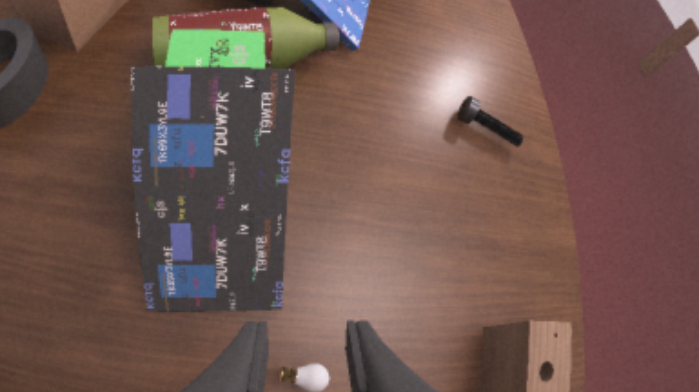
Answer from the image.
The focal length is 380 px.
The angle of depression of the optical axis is 62°.
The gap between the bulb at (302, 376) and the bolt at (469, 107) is 290 mm.
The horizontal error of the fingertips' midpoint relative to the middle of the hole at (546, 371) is 231 mm.
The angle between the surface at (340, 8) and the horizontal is 35°.
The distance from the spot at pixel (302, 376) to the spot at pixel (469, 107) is 311 mm.
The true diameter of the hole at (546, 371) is 18 mm.
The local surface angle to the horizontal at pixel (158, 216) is 39°.
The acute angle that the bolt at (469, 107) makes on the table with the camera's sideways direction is 20°.
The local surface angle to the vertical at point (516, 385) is 0°.
